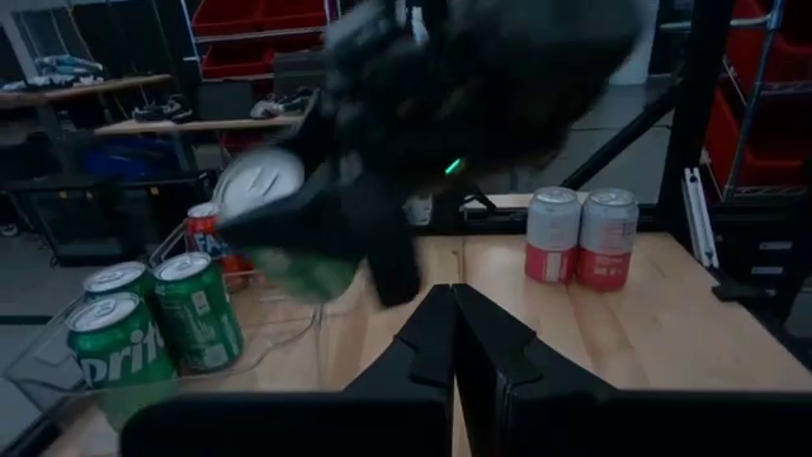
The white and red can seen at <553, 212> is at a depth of twenty inches.
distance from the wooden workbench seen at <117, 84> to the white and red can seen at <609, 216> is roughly one hundred fifty-seven inches
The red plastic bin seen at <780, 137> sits fifty-seven inches from the camera.
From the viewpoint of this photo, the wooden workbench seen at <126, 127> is one hundred ten inches away.
